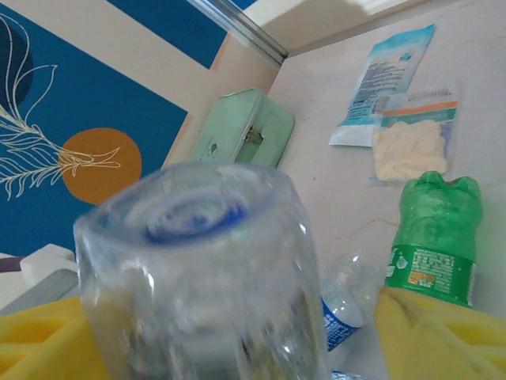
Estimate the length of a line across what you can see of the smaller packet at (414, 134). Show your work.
Actual size: about 8.5 cm
Edges: (374, 132), (451, 137)
Apparent size = sqrt((451 - 374)^2 + (137 - 132)^2) = 77 px
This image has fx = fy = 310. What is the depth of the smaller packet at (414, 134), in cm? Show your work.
Distance = focal length * actual size / apparent size = 310 * 8.5 / 77 = 34.2 cm
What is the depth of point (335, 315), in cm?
28.0
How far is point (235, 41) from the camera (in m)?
0.718
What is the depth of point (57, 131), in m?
0.584
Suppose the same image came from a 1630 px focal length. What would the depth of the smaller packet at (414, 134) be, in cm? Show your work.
Distance = focal length * actual size / apparent size = 1630 * 8.5 / 77 = 179.9 cm
